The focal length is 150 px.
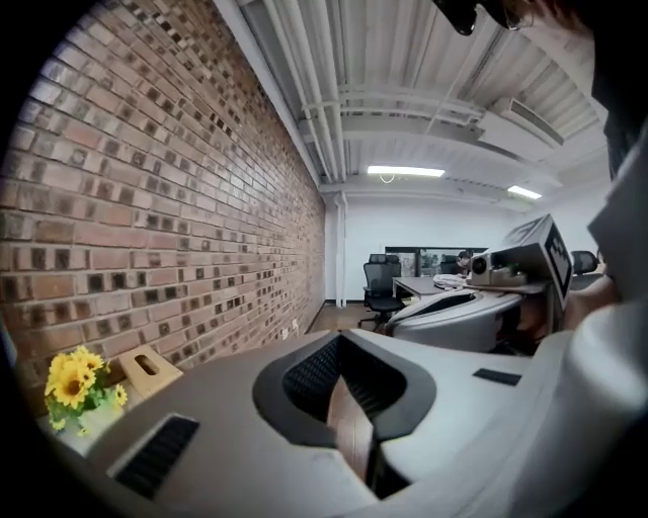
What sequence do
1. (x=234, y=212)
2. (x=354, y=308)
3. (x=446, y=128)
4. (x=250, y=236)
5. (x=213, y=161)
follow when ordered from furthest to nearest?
(x=354, y=308)
(x=446, y=128)
(x=250, y=236)
(x=234, y=212)
(x=213, y=161)

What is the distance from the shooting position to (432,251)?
122.57 inches

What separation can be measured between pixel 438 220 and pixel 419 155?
1.697 m

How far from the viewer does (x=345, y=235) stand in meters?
3.270

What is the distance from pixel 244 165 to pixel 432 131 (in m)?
2.243

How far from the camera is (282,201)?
1303mm

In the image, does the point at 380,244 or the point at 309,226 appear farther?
the point at 380,244

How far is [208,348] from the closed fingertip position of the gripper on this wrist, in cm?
77.3

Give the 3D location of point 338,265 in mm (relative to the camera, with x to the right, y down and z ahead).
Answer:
(81, 265, 3144)

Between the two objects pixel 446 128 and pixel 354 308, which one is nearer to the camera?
pixel 446 128

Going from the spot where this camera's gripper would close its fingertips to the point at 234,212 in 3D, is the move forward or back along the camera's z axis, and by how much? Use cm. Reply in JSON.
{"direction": "forward", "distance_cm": 60.4}

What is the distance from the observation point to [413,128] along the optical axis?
4.931ft

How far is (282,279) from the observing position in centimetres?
132.0

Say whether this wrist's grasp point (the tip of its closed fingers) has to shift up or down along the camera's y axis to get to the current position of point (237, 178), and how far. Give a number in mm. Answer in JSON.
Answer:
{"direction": "up", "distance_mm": 462}

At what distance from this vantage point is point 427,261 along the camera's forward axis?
10.174ft

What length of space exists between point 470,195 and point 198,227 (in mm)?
4479

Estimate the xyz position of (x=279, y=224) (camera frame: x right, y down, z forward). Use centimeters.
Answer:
(-47.5, -25.0, 126.8)

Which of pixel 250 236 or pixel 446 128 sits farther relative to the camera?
pixel 446 128

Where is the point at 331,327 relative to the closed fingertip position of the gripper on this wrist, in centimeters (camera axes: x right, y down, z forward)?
(-5.6, 106.9, 205.0)

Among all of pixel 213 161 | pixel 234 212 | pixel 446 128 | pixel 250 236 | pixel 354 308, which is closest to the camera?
pixel 213 161

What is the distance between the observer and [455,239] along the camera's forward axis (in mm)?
3161

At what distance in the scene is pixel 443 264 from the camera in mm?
2691

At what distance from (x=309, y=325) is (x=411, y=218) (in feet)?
9.975

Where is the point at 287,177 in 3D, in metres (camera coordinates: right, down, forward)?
(-0.461, -0.728, 1.352)

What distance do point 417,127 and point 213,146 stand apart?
2.211m

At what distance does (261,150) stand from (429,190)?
126.86 inches

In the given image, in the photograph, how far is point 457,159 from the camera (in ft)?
6.751
